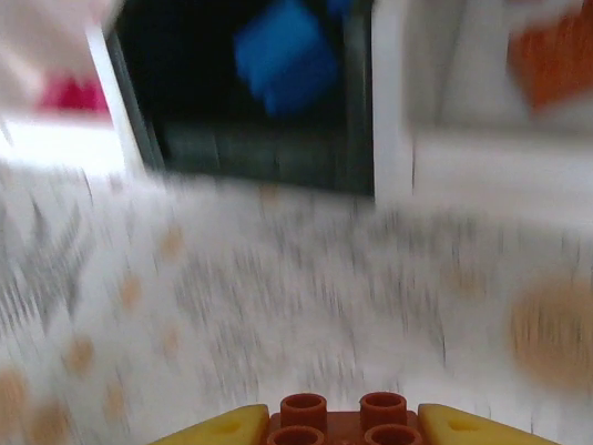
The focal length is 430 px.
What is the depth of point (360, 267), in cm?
19.9
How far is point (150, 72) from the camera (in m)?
0.196
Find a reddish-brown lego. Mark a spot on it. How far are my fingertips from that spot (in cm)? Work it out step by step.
Where the fingertips would meet: at (344, 428), depth ≈ 9.3 cm
Reddish-brown lego: at (559, 61), depth ≈ 17.4 cm
Forward = object depth - fingertip depth = 17.4 - 9.3 = 8.1 cm
Right of the fingertips ≈ 8.8 cm
Down from the fingertips ≈ -11.8 cm
Total distance = √(forward² + right² + down²) = √(8.1² + 8.8² + (-11.8)²) = 16.8 cm
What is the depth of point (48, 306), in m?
0.251
